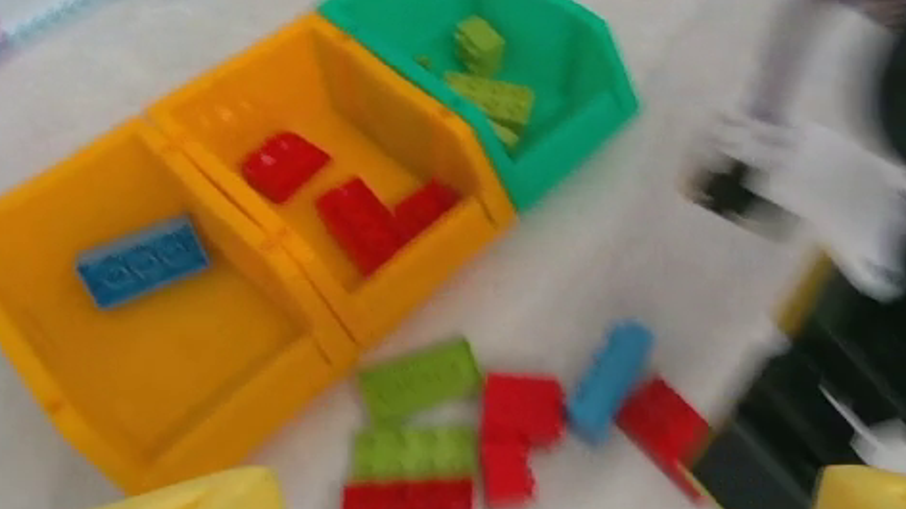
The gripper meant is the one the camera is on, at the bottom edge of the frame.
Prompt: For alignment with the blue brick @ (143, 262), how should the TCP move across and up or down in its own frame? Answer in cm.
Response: 22.8 centimetres to the left and 13.5 centimetres down

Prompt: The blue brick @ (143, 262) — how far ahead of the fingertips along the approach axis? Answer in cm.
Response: 30.5 centimetres

